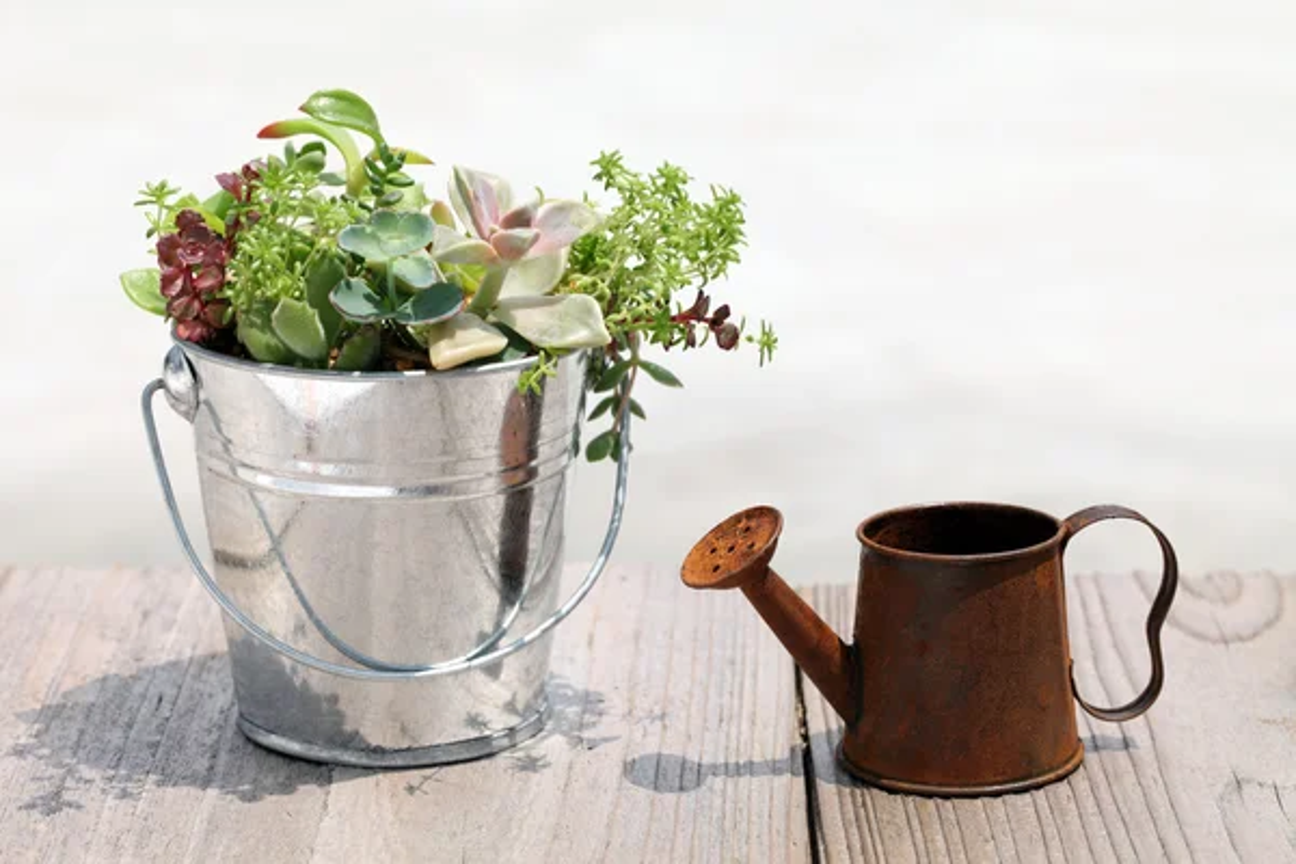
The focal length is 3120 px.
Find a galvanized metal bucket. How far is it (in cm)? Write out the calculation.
Location: (385, 547)
Edges: (191, 344), (519, 737)
Size in pixels = √((519 − 191)² + (737 − 344)²) = 512 px
Actual size ≈ 13.3 cm
Distance = focal length × actual size ÷ size in pixels = 3120 × 13.3 ÷ 512 = 81.0 cm
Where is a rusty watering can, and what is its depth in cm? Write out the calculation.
Location: (945, 642)
Edges: (685, 569), (1152, 703)
Size in pixels = √((1152 − 685)² + (703 − 569)²) = 486 px
Actual size ≈ 12.2 cm
Distance = focal length × actual size ÷ size in pixels = 3120 × 12.2 ÷ 486 = 78.3 cm
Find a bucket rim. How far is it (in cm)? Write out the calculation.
Location: (353, 374)
Edges: (171, 340), (582, 353)
Size in pixels = √((582 − 171)² + (353 − 340)²) = 411 px
Actual size ≈ 10.5 cm
Distance = focal length × actual size ÷ size in pixels = 3120 × 10.5 ÷ 411 = 79.7 cm
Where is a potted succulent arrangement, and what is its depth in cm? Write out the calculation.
Location: (407, 415)
Edges: (322, 759), (471, 176)
Size in pixels = √((471 − 322)² + (759 − 176)²) = 602 px
Actual size ≈ 15.4 cm
Distance = focal length × actual size ÷ size in pixels = 3120 × 15.4 ÷ 602 = 79.8 cm
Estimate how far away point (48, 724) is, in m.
0.851
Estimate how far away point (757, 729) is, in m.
0.836
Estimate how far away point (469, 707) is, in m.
0.826
